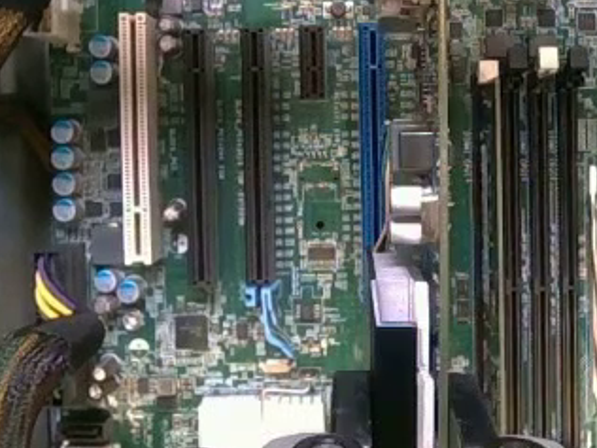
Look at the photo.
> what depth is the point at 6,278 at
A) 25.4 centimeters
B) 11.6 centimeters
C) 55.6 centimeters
A
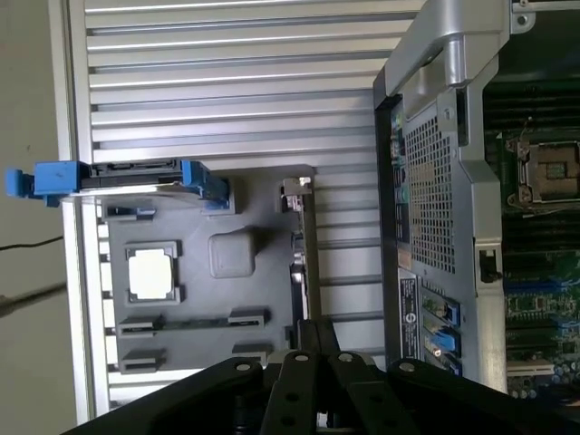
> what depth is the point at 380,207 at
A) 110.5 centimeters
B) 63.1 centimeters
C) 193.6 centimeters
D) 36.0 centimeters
D
